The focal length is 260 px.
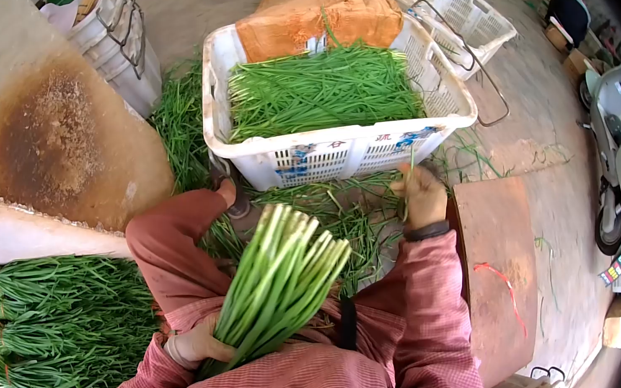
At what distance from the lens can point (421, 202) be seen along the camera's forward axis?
1.114 feet

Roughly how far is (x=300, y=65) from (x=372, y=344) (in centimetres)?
79.5

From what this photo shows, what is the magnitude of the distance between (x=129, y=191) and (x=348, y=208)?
0.651m

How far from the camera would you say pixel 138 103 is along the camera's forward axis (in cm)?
75.6

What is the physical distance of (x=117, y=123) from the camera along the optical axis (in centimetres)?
48.1

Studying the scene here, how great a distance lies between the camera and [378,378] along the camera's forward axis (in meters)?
0.207

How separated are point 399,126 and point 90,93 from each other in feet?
2.265

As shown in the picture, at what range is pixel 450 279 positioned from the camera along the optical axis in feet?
0.982

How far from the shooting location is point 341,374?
0.611 feet

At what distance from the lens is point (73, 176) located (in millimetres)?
300

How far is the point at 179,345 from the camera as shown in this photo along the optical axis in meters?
0.250

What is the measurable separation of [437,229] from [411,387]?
0.211 meters

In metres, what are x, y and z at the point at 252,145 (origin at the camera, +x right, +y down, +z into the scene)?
(-0.113, -0.096, 0.492)

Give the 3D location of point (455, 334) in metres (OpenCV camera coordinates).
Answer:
(0.209, 0.184, 0.274)

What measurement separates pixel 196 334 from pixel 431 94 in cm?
86.9

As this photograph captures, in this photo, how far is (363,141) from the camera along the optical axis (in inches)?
22.93

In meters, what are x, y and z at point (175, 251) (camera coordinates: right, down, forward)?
(-0.243, 0.102, 0.412)

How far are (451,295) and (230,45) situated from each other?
844mm
